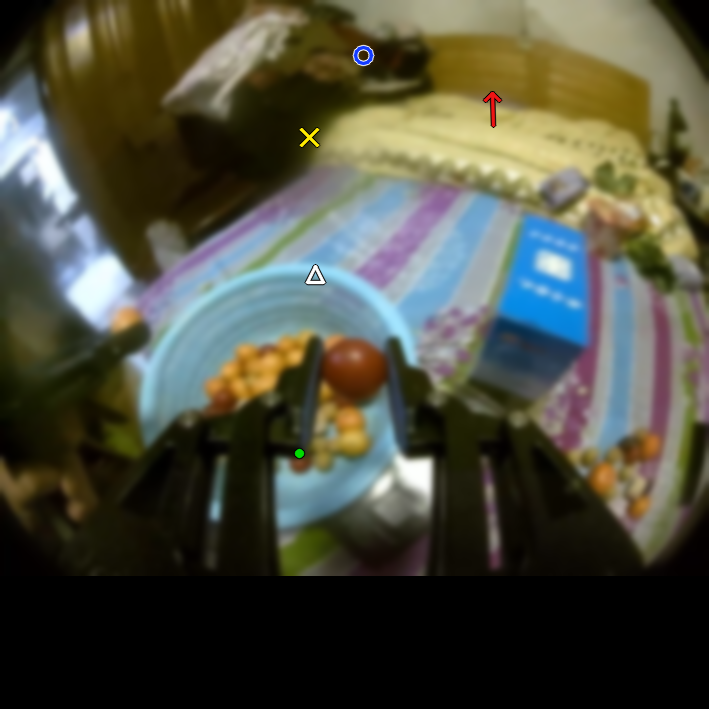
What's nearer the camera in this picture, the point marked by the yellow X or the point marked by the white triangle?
I'd say the point marked by the white triangle.
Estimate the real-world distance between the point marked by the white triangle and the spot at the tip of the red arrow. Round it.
~161 cm
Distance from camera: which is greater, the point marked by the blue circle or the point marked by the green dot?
The point marked by the blue circle lies farther out.
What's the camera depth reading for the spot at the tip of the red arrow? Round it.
Approximately 115 cm.
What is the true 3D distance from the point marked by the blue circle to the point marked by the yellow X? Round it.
Close to 61 cm.
